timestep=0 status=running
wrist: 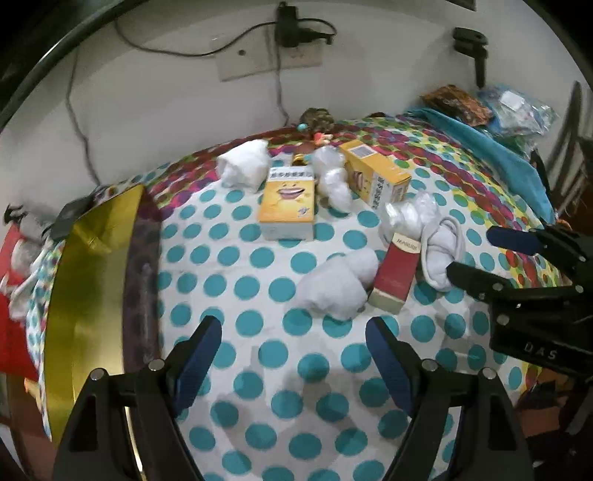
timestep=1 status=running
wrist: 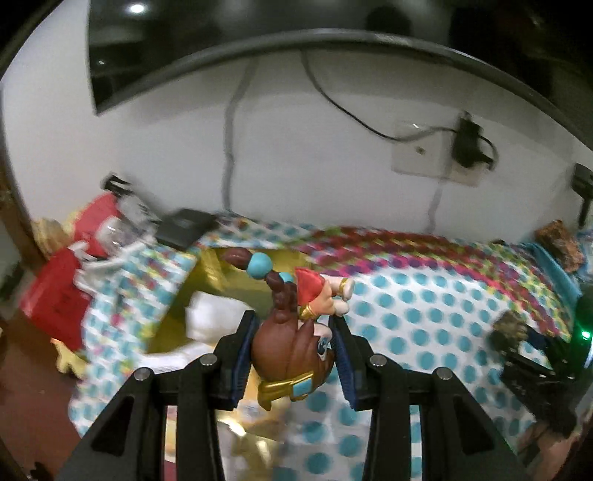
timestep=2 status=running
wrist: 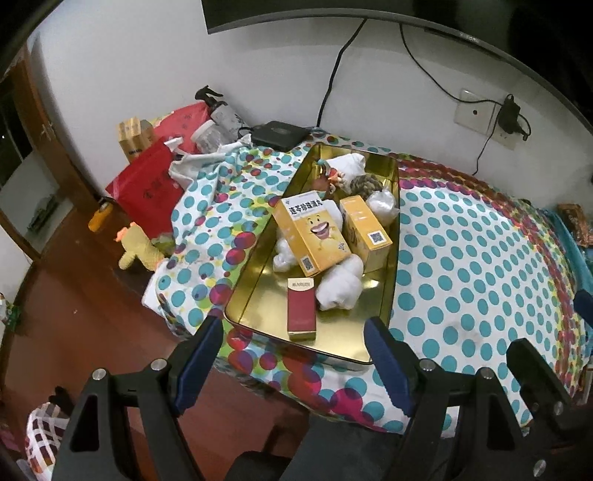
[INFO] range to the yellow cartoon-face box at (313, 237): 9.2 inches
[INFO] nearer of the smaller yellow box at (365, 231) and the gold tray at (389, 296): the gold tray
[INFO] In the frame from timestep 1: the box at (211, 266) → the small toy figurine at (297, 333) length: 9.2 inches
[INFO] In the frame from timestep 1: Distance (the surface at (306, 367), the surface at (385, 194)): 14.1 inches
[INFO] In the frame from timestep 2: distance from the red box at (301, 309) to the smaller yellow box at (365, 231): 4.5 inches
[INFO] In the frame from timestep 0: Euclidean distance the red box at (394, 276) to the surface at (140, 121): 17.2 inches
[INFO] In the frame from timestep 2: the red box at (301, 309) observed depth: 8.9 inches
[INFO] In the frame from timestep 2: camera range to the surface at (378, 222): 10.1 inches
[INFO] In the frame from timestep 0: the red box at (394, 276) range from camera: 6.5 inches
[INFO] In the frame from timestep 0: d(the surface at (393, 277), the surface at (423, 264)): 1.3 inches
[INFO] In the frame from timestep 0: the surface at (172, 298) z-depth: 8.1 inches
